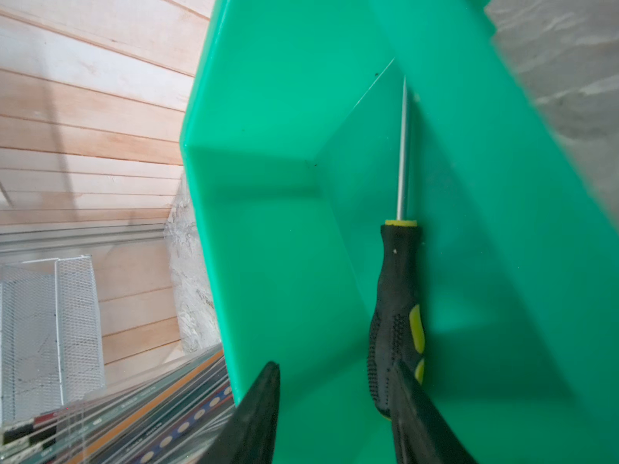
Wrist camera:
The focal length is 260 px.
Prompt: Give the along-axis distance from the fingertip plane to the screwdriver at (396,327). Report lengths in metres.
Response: 0.018

